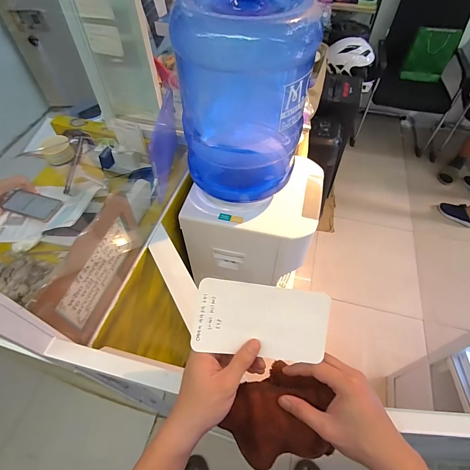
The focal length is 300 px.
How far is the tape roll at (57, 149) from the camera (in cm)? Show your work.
Opposite edges: (40, 151), (74, 151)
Real span ≈ 9.8 cm
Apparent span = 74 - 40 = 34 px
Depth = focal length · real span / apparent span = 300 · 9.8 / 34 = 86.5 cm
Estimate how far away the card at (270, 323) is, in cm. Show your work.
Opposite edges: (194, 313), (327, 332)
Real span ≈ 16.1 cm
Apparent span = √((327 - 194)² + (332 - 313)²) = 134 px
Depth = focal length · real span / apparent span = 300 · 16.1 / 134 = 36.0 cm
